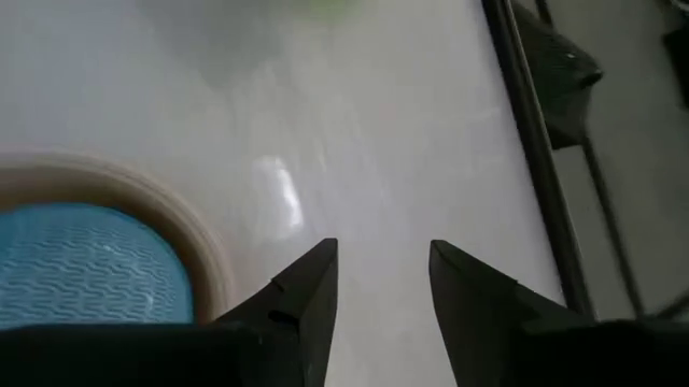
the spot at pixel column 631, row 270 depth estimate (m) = 1.375
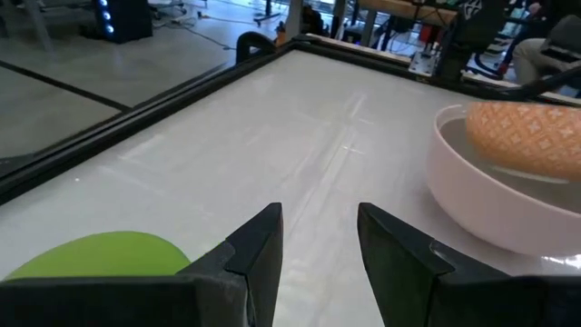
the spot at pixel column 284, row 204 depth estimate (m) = 0.317
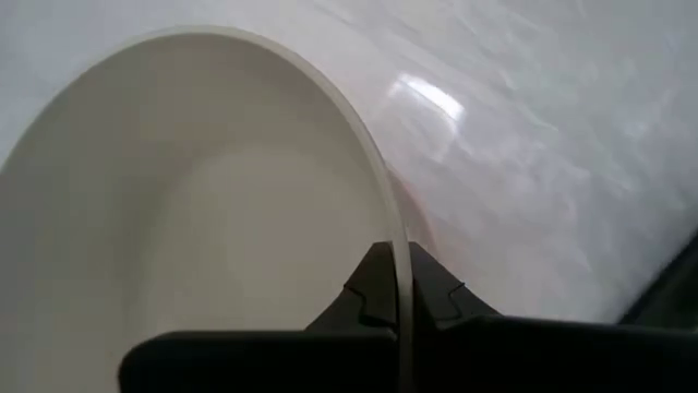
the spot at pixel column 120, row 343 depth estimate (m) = 0.161
